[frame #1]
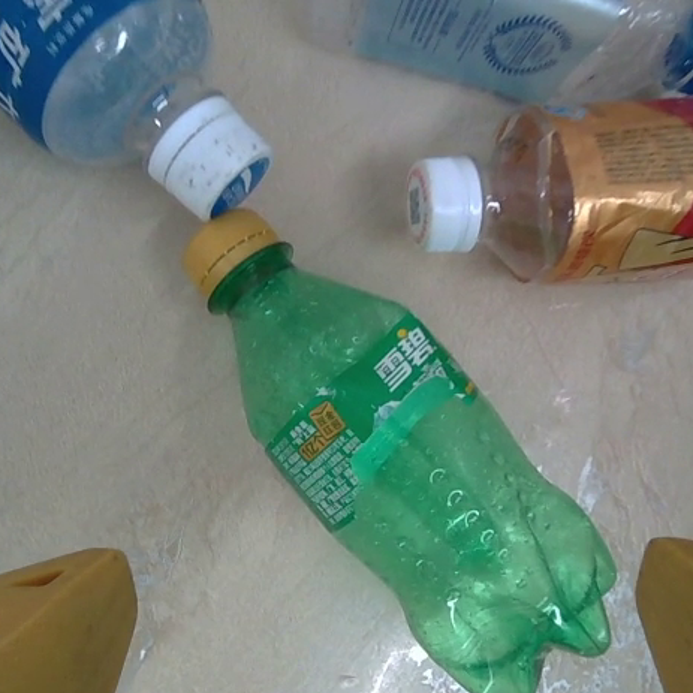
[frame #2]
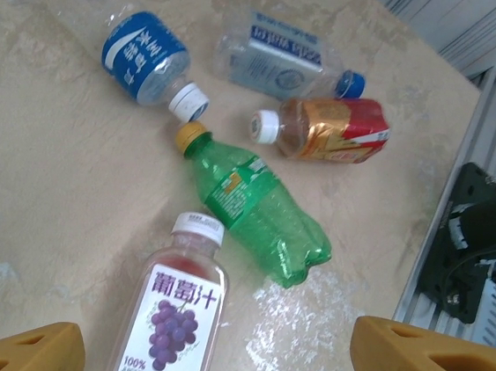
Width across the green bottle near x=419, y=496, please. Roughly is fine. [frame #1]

6 centimeters wide.

